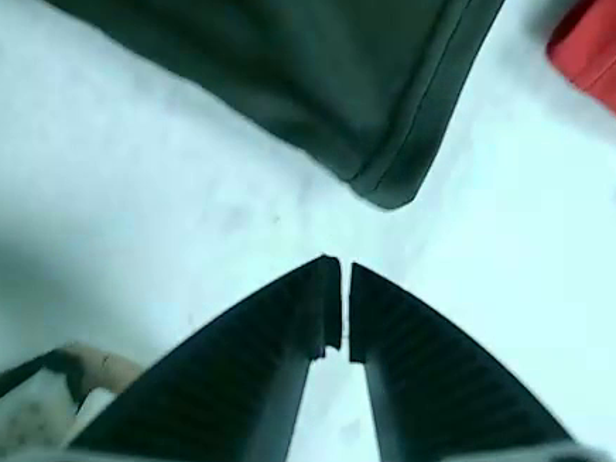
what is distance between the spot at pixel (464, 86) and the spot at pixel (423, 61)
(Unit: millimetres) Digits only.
19
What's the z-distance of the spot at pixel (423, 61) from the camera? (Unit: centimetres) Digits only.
20.1
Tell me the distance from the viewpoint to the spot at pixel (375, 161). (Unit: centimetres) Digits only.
21.1
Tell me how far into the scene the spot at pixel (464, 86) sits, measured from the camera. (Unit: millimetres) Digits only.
209
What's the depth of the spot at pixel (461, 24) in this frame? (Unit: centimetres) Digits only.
19.6
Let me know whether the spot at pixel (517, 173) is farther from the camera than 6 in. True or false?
True.
